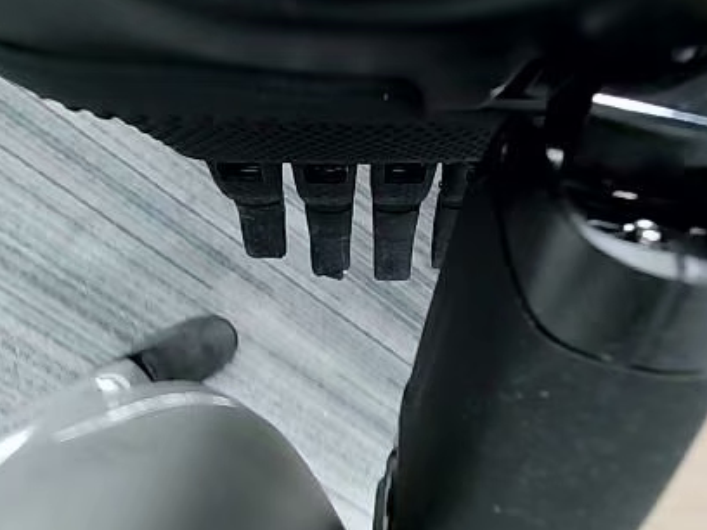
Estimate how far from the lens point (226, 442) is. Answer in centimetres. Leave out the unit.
12.5
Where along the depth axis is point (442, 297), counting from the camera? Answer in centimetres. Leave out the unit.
6.2
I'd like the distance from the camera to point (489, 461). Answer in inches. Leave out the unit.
2.3
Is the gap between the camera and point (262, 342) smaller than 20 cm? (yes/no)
No.
